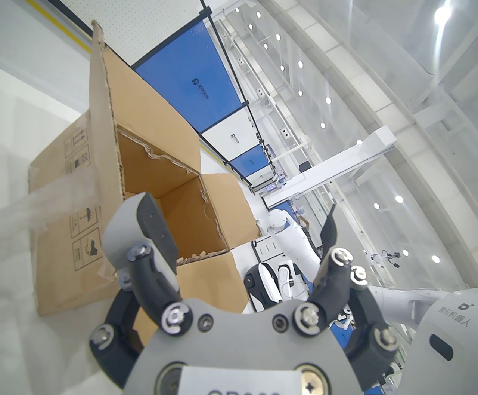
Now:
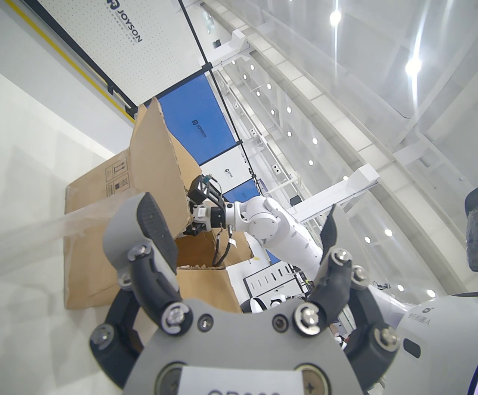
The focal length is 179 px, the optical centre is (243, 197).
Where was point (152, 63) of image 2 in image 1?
[142, 12]
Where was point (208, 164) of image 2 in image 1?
[212, 130]
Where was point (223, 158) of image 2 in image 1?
[229, 122]
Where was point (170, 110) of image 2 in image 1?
[166, 68]
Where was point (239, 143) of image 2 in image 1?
[246, 104]
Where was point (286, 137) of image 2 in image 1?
[297, 96]
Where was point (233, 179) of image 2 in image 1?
[239, 145]
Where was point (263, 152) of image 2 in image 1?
[271, 114]
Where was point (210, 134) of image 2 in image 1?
[213, 95]
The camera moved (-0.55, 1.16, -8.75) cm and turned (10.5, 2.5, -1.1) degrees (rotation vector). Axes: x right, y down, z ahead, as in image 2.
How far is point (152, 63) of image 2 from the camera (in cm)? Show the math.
Match in image 1: (142, 12)
Lens distortion: too large to triangulate
Depth ~ 185.9 cm
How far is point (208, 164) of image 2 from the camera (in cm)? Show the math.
Match in image 1: (212, 130)
Lens distortion: small
Without the rotation = (212, 130) rotated by (-10.5, -2.5, 1.1) degrees = (207, 164)
Shift in x = 207 - 208 = -1 px, too small to triangulate
Depth ~ 351.3 cm
